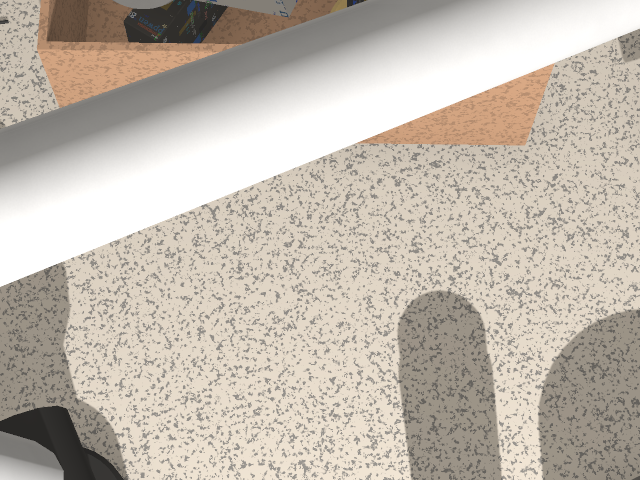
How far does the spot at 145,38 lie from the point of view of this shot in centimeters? 118.3
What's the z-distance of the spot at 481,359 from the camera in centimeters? 118.7
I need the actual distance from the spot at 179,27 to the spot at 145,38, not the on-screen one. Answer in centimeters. 3.3
